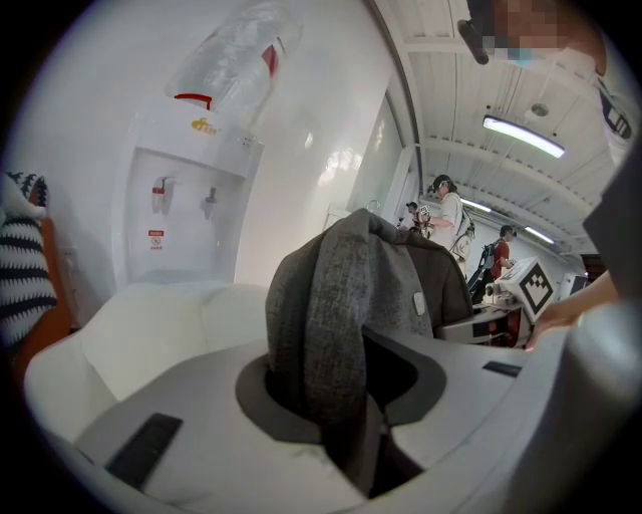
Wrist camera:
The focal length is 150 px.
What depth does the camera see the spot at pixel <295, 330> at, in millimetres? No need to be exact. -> 79 mm
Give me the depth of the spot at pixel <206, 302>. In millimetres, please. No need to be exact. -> 230 mm
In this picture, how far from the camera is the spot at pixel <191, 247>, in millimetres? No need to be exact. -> 275 mm
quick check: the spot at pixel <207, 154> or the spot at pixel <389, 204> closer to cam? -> the spot at pixel <207, 154>
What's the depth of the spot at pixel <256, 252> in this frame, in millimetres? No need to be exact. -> 750 mm
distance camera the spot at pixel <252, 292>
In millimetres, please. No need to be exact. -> 313 mm
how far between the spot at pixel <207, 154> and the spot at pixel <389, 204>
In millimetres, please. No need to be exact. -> 2854 mm
